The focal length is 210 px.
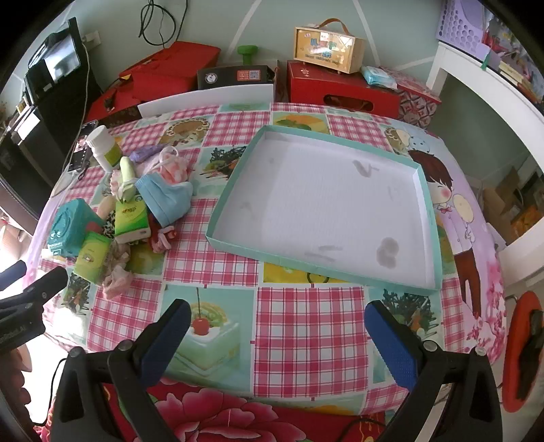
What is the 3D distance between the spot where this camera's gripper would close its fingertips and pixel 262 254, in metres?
0.094

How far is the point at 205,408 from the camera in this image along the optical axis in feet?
0.461

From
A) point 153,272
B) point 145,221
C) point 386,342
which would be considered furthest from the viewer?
point 153,272

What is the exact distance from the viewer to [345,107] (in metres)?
0.474

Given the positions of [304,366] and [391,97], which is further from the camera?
[391,97]

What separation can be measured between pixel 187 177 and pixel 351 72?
567 mm

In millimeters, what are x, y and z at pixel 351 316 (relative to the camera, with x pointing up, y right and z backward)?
(-85, 84, -211)

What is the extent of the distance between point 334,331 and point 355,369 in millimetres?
52

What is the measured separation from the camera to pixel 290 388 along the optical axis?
0.174 metres

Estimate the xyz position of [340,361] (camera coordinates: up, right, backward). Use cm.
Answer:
(-12.8, 6.9, -18.7)

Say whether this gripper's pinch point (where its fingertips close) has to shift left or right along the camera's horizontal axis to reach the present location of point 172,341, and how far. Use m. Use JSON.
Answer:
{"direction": "left", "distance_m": 0.049}

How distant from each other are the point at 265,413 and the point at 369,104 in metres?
0.693

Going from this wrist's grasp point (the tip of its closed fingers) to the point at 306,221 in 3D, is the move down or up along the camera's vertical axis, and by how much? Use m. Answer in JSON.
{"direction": "up", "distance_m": 0.059}

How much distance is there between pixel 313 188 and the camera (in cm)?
28.9

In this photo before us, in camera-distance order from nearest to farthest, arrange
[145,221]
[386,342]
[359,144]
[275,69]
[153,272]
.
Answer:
[386,342], [145,221], [153,272], [359,144], [275,69]

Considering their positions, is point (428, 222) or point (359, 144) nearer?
point (428, 222)

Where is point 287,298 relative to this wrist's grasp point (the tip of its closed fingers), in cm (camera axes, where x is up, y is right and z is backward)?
(-2.7, 1.2, -9.3)

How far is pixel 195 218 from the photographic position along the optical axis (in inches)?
10.67

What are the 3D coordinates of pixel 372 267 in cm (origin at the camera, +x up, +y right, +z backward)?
(-3.4, 11.8, -23.5)

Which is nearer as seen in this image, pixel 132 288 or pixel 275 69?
pixel 132 288

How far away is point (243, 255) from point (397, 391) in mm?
250

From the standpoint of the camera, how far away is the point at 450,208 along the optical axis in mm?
273

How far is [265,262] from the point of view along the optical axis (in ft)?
0.792

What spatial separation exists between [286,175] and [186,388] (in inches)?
11.86

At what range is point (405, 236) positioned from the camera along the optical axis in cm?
25.4

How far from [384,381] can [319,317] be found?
0.373 feet

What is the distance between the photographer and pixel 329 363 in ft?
0.611
